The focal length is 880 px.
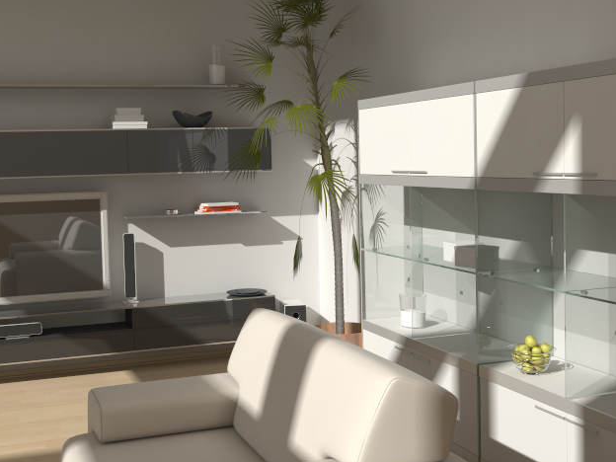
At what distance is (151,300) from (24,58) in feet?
6.13

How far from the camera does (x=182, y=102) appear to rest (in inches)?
245

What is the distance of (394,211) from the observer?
16.7ft

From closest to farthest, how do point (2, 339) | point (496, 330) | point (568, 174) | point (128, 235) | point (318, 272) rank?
1. point (568, 174)
2. point (496, 330)
3. point (2, 339)
4. point (128, 235)
5. point (318, 272)

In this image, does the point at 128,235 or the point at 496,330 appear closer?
the point at 496,330

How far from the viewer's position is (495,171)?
374 cm

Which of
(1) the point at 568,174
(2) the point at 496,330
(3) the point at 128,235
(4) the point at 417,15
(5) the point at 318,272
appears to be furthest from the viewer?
(5) the point at 318,272

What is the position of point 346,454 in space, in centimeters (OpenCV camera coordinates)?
(11, 61, 242)

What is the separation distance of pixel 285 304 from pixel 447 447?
155 inches

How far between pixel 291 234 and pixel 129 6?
6.67 feet

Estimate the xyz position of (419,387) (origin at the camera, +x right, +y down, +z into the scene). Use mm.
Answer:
(305, 430, 2438)

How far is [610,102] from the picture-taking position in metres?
3.06

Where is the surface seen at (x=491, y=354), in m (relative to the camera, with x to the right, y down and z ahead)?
(0.82, 0.55, 3.96)

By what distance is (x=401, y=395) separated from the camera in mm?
2417

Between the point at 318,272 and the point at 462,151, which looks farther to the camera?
the point at 318,272

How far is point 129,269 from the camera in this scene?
6.04 m

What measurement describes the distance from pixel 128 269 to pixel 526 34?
3.20 meters

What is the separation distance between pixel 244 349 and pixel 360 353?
817 millimetres

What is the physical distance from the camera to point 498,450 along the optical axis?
12.6 feet

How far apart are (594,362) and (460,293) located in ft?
4.03

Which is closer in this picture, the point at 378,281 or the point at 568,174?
the point at 568,174

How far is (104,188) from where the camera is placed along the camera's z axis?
6.07 meters

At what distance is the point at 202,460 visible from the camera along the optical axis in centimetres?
298
